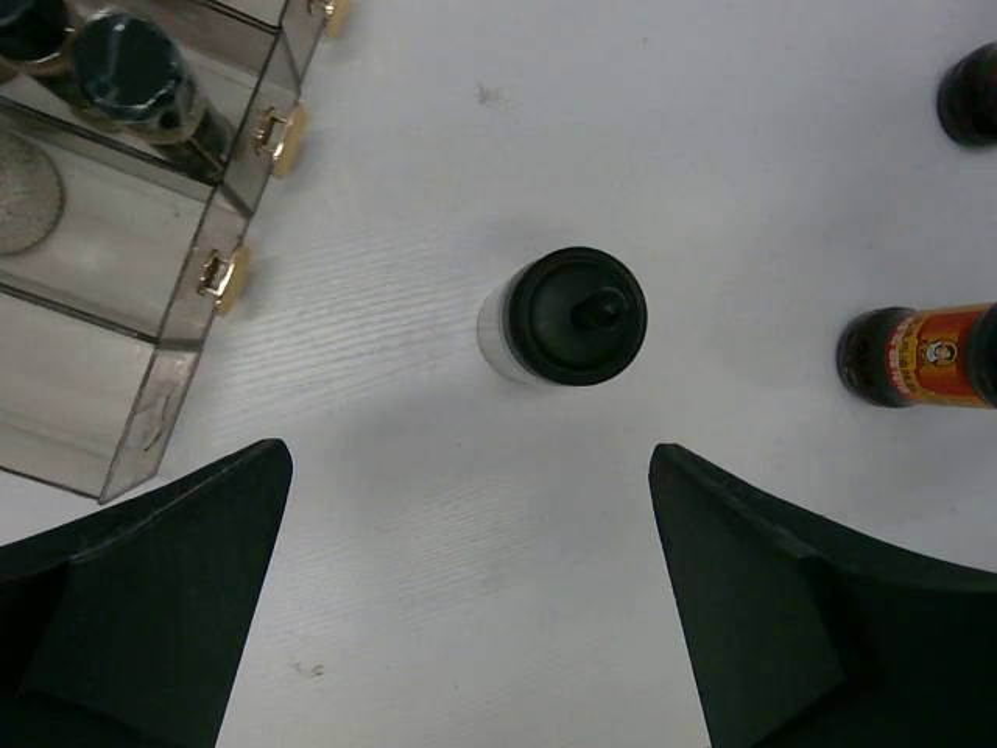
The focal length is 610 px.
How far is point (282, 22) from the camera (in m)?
0.283
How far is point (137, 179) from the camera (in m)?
0.333
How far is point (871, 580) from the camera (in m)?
0.065
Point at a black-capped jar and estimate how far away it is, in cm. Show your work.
Pixel: (133, 74)
Edges: (131, 130), (183, 58)
Apparent span = sqrt((183 - 131)**2 + (130 - 58)**2) = 89 px
Physical span ~ 3.6 cm
Distance = focal length * physical span / apparent span = 610 * 3.6 / 89 = 24.7 cm
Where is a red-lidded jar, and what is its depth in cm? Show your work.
Pixel: (901, 357)
Edges: (916, 310), (916, 402)
Apparent span = 402 - 310 = 92 px
Physical span ~ 5.4 cm
Distance = focal length * physical span / apparent span = 610 * 5.4 / 92 = 35.8 cm
